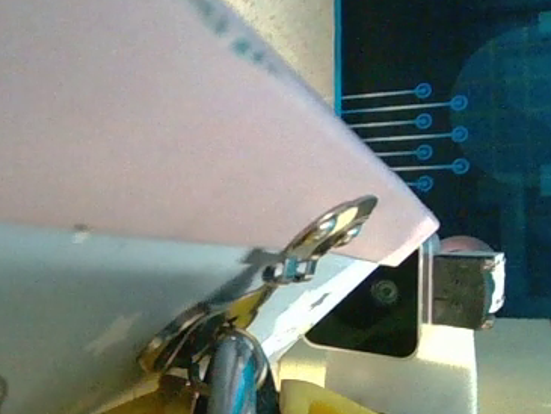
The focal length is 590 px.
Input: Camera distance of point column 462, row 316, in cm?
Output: Estimated at 19.2 centimeters.
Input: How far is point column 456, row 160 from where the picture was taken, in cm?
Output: Close to 69.7 centimeters.
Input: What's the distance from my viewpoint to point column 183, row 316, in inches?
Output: About 3.3 inches.
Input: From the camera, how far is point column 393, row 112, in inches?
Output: Somewhere near 28.7 inches.
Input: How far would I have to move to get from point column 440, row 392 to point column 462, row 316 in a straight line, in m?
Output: About 0.024 meters.
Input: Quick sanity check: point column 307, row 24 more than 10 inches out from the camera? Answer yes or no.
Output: yes
